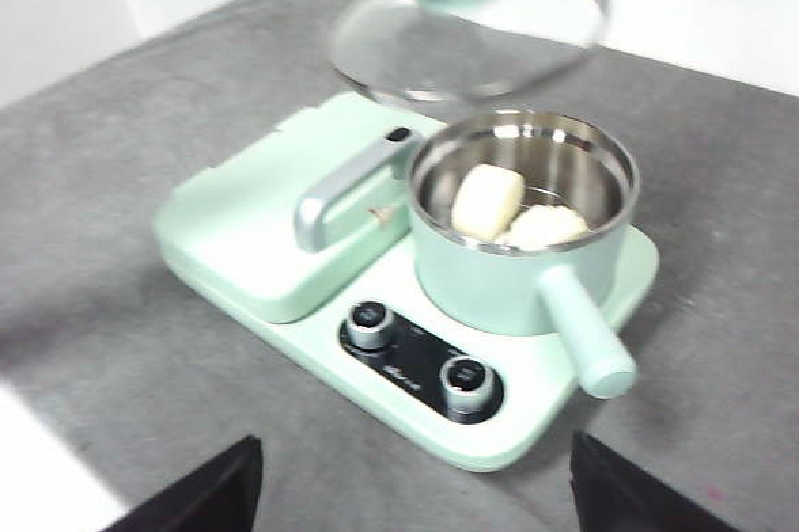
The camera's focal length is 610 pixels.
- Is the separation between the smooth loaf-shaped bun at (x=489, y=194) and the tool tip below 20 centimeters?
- no
